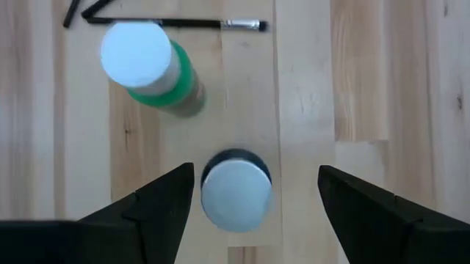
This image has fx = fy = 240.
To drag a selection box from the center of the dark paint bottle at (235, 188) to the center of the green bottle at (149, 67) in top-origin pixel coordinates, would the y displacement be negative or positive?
negative

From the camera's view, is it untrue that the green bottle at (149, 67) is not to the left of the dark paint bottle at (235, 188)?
yes

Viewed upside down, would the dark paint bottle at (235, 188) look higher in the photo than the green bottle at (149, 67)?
yes

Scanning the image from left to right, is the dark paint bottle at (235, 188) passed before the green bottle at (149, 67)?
no

